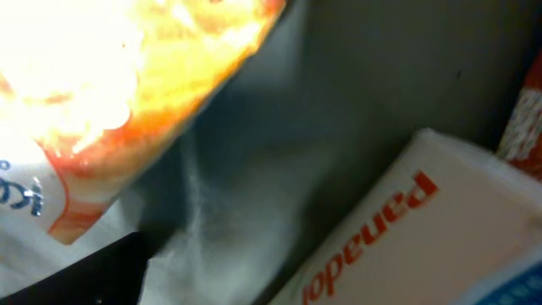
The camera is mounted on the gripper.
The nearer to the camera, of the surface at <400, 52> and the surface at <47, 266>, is the surface at <400, 52>.
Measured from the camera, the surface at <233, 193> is 9 cm away.
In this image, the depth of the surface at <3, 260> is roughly 10 cm.
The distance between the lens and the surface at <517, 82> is 8 cm.
